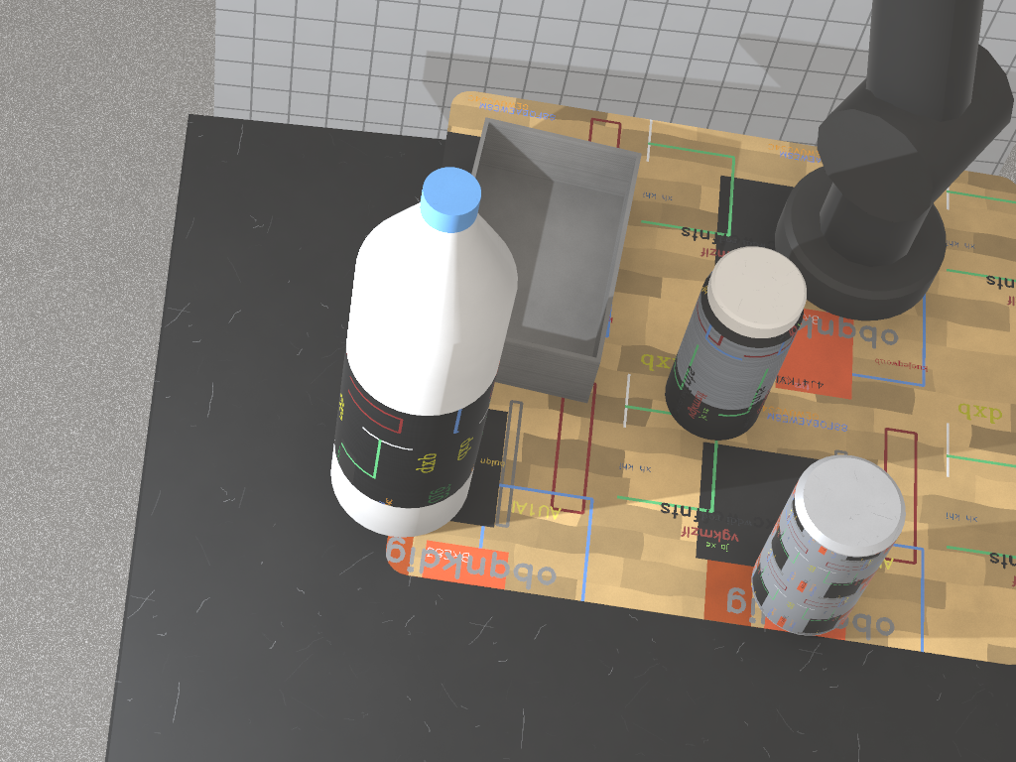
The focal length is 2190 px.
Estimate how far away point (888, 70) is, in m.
1.317
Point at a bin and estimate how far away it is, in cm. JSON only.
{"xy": [556, 248], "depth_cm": 147.7}
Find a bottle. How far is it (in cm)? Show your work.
Pixel: (421, 359)
Opposite edges: (346, 342), (499, 361)
Size in pixels = sqrt((499 - 346)^2 + (361 - 342)^2) = 154 px
True size ≈ 8.6 cm
Depth = focal length * true size / size in pixels = 2190 * 8.6 / 154 = 122.3 cm
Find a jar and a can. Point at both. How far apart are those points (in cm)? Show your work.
Jar: at (735, 342), depth ≈ 131.5 cm
Can: at (827, 544), depth ≈ 125.7 cm
Offset across the image ≈ 12.6 cm
Depth offset = 131.5 - 125.7 = 5.8 cm
Total distance = sqrt(offset across the image^2 + depth offset^2) = sqrt(12.6^2 + 5.8^2) = 13.9 cm
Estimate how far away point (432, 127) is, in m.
2.052
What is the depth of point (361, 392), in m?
1.235
